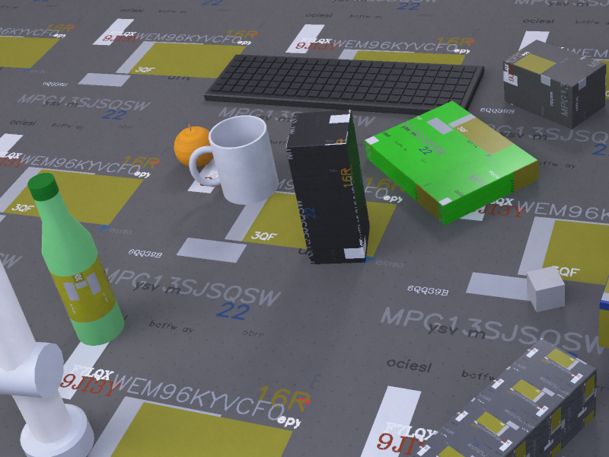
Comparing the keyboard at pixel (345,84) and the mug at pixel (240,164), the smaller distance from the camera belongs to the mug.
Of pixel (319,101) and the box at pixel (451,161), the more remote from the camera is pixel (319,101).
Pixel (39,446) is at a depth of 3.5 ft.
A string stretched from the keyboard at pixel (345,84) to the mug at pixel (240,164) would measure 1.0 ft.
